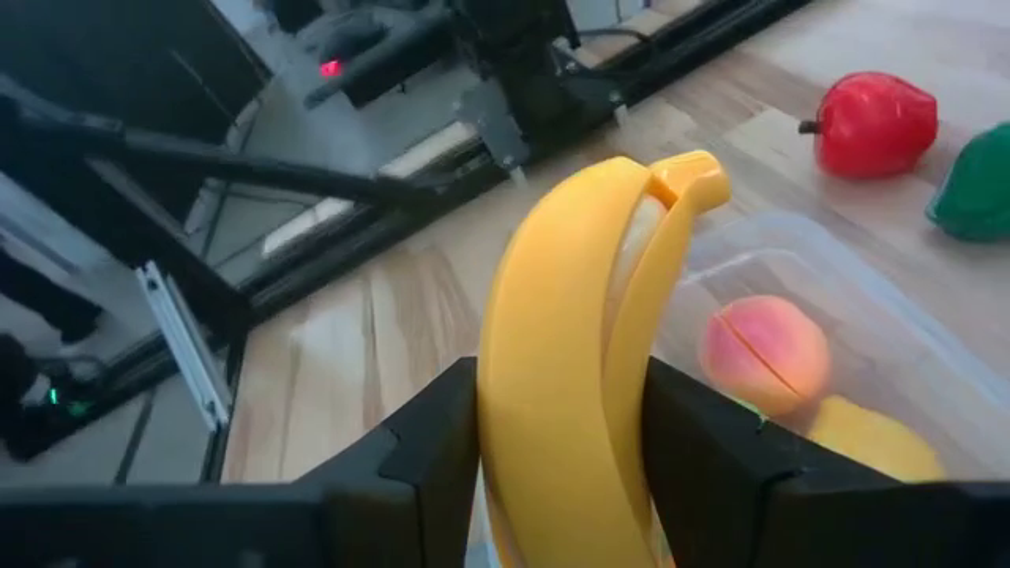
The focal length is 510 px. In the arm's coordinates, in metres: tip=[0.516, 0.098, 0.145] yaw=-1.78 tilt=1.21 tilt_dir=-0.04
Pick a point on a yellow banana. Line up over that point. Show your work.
Yellow banana: pixel (576, 363)
Where the gripper would land: (556, 374)
Offset right in the picture ≈ 0.011 m
Offset up in the picture ≈ -0.017 m, after correcting for the viewing angle (in raw pixels, the point is above the landing spot)
Picture right, in the arm's axes = (cos(yaw), sin(yaw)) = (cos(-1.78), sin(-1.78)) = (-0.208, -0.978)
Picture up, in the arm's axes = (-sin(yaw), cos(yaw)) = (0.978, -0.208)
Move = offset right × picture right + offset up × picture up = 0.011 × (-0.208, -0.978) + (-0.017) × (0.978, -0.208) = (-0.019, -0.007) m
Target = tip + move = (0.516, 0.098) + (-0.019, -0.007) = (0.497, 0.091) m
Length of the move = √((-0.019)² + (-0.007)²) = 0.02025 m
Lined up before the move (within 0.02 m)? 0.02025 ≥ 0.02, so no
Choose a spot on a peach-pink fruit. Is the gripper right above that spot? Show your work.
Peach-pink fruit: pixel (761, 355)
Where the gripper would land: (556, 374)
Offset right in the picture ≈ 0.055 m
Offset up in the picture ≈ 0.068 m
Picture right, in the arm's axes = (cos(yaw), sin(yaw)) = (cos(-1.78), sin(-1.78)) = (-0.208, -0.978)
Picture up, in the arm's axes = (-sin(yaw), cos(yaw)) = (0.978, -0.208)
Move = offset right × picture right + offset up × picture up = 0.055 × (-0.208, -0.978) + 0.068 × (0.978, -0.208) = (0.055, -0.068) m
Target = tip + move = (0.516, 0.098) + (0.055, -0.068) = (0.571, 0.030) m
Length of the move = √(0.055² + (-0.068)²) = 0.087 m
Lined up (within 0.02 m)? 0.087 ≥ 0.02, so no
